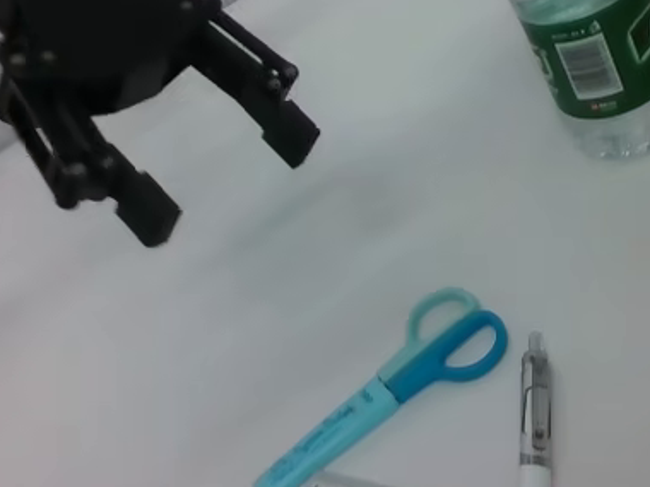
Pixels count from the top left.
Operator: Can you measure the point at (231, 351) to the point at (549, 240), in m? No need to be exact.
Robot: Approx. 0.16 m.
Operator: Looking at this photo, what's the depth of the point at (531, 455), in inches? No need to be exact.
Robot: Approx. 14 in.
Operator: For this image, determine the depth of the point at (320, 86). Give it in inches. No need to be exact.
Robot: Approx. 26 in.
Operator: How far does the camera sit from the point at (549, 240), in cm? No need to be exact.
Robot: Approx. 45 cm.
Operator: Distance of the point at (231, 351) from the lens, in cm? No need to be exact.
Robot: Approx. 51 cm.
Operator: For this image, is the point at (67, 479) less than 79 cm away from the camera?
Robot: Yes.
